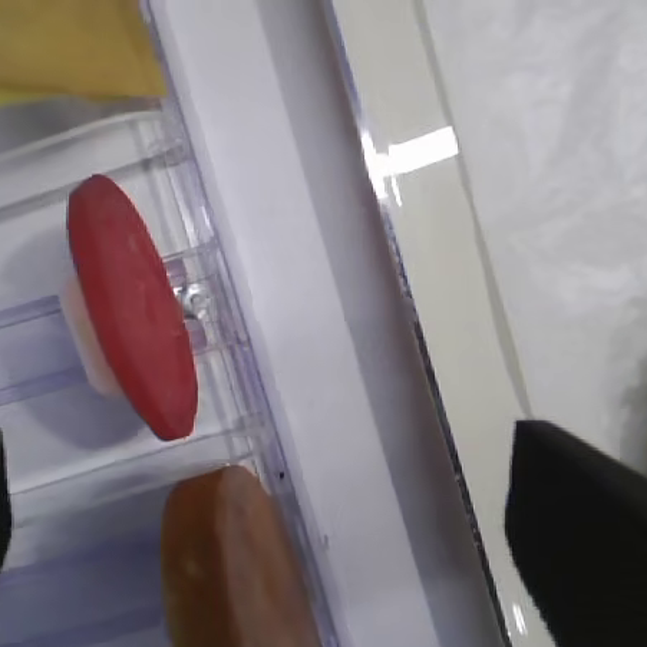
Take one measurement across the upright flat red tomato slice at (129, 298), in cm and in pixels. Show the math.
Physical span ≈ 8.1 cm
Edge pixels: (83, 181), (185, 437)
Span in pixels = √((185 − 83)² + (437 − 181)²) = 276 px
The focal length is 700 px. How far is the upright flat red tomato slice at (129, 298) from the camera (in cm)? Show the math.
Depth = focal length × physical span / span in pixels = 700 × 8.1 / 276 = 20.5 cm
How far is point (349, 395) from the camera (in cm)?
26.2
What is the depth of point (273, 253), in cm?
26.0
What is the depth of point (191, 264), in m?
0.26
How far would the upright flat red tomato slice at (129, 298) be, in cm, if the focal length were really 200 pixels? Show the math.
Depth = focal length × physical span / span in pixels = 200 × 8.1 / 276 = 5.9 cm
